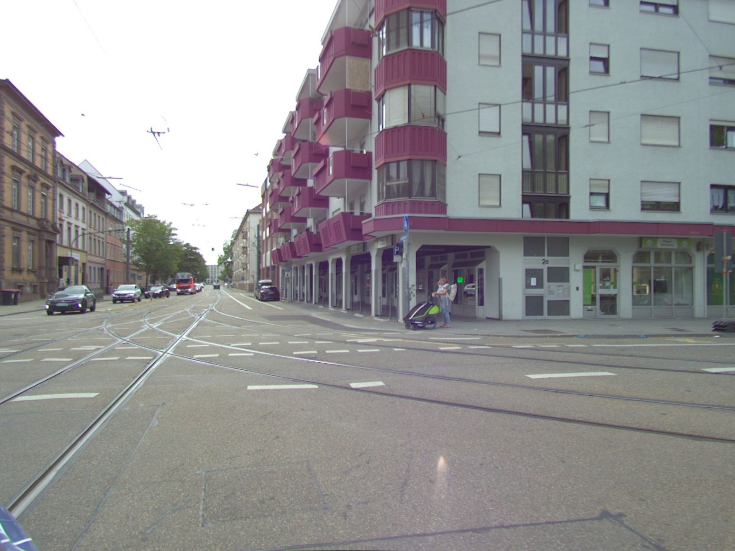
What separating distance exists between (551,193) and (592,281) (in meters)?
4.01

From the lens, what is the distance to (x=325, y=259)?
30.0 m

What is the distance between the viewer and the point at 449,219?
668 inches

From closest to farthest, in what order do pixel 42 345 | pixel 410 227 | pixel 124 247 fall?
pixel 42 345
pixel 410 227
pixel 124 247

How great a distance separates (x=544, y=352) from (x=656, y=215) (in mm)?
14312

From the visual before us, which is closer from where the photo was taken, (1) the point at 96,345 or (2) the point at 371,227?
(1) the point at 96,345

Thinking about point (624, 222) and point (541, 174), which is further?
point (541, 174)

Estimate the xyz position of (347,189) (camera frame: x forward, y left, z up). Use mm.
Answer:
(23743, 1056, 4313)

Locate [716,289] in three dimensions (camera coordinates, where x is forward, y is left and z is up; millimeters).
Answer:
(20507, -15089, -594)

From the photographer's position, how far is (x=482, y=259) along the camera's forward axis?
19.7 m

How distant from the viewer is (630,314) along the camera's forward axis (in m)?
19.5

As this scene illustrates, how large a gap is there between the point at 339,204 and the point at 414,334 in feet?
49.7

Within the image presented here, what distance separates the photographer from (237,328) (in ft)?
48.1

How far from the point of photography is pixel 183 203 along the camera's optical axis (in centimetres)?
2198

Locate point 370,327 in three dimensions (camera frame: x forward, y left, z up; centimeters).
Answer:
(1560, -10, -172)

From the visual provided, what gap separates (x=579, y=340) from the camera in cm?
1201

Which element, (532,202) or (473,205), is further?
(532,202)

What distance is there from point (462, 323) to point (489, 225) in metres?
3.83

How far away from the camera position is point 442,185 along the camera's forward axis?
58.3 feet

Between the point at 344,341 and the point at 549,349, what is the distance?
179 inches

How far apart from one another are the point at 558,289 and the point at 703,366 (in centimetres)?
1107

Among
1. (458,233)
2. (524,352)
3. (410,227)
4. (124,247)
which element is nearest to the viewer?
(524,352)

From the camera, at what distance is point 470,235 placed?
1822cm
